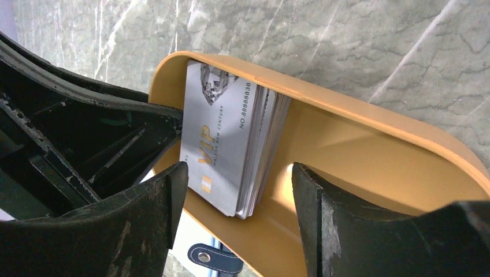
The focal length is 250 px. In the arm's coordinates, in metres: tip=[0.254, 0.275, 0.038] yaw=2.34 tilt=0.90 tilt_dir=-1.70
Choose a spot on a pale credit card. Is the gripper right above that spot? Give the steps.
Pale credit card: pixel (220, 93)
Spot straight below the gripper: (239, 168)
Offset right in the picture ≈ -0.008 m
Offset up in the picture ≈ 0.044 m
Picture right, in the arm's axes = (cos(yaw), sin(yaw)) = (cos(2.34), sin(2.34)) = (-0.696, 0.718)
Picture up, in the arm's axes = (-sin(yaw), cos(yaw)) = (-0.718, -0.696)
Move = offset right × picture right + offset up × picture up = -0.008 × (-0.696, 0.718) + 0.044 × (-0.718, -0.696) = (-0.026, -0.036) m
Goal = tip + move = (0.254, 0.275) + (-0.026, -0.036) = (0.228, 0.239) m
Distance to move = √((-0.026)² + (-0.036)²) = 0.044 m
Lined up (within 0.02 m)? 0.044 ≥ 0.02, so no
